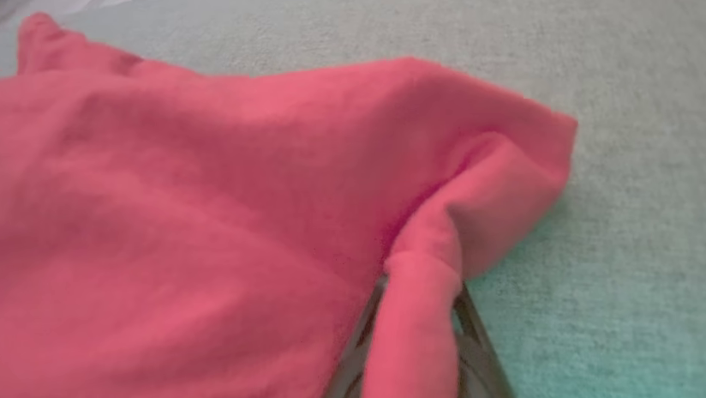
Does the surface at (611,111) fall at a range of less than 300 millimeters from the camera? Reply YES or NO. -> YES
How far is the surface at (557,27) beyond the surface at (670,375) as seen from the camera, in millimeters? -> 93 millimeters
Find the depth of the surface at (148,149). In millimeters, please. -> 111 millimeters
In terms of depth, which comes first from the camera: the surface at (308,27) or the surface at (280,321)? -> the surface at (280,321)
From this vantage point, how far off is the surface at (530,110), in millimeters? -> 101 millimeters
In three-dimensional space, how far apart are the surface at (670,375) and the surface at (280,321), in millimeters? -> 81 millimeters
